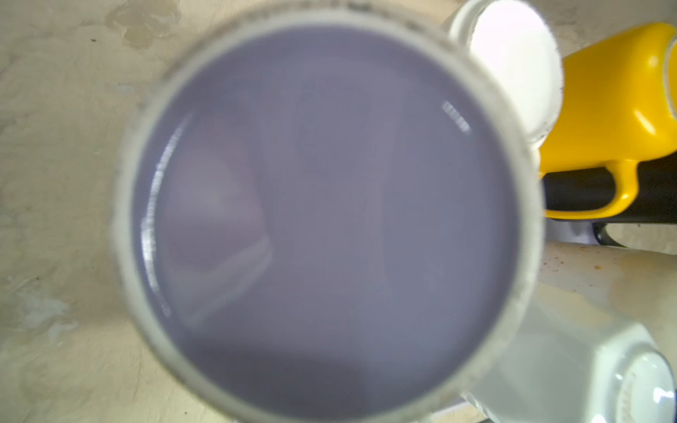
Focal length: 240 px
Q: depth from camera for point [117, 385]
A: 13.4 centimetres
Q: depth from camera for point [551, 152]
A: 17.9 centimetres
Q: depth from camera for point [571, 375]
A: 9.4 centimetres
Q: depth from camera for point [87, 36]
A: 13.3 centimetres
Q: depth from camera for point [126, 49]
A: 13.9 centimetres
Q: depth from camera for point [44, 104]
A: 12.7 centimetres
